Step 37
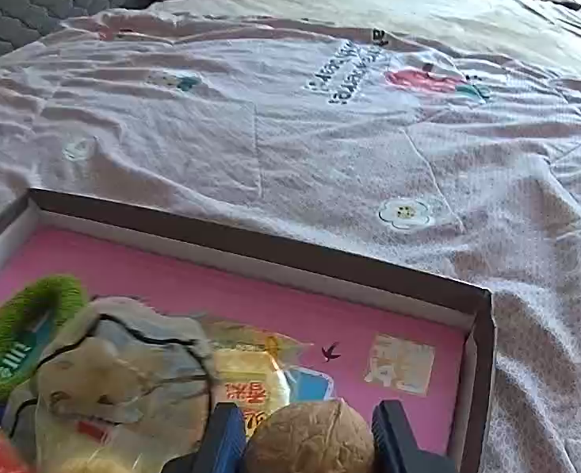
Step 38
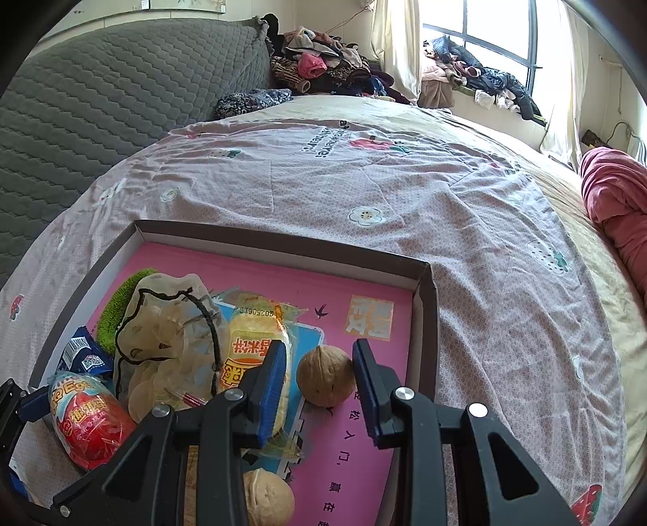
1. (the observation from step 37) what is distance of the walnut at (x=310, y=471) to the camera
It's about 9.4 centimeters away.
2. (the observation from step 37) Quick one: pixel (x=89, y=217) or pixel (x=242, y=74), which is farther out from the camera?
Pixel (x=242, y=74) is farther.
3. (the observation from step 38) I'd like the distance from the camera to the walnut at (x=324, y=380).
The walnut at (x=324, y=380) sits about 11.5 centimeters away.
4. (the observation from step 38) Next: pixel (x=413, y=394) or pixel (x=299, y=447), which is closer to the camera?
It's pixel (x=413, y=394).
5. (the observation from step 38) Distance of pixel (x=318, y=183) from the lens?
About 28.2 centimeters.
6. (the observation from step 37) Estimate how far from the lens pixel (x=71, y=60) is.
57.2 centimeters from the camera.
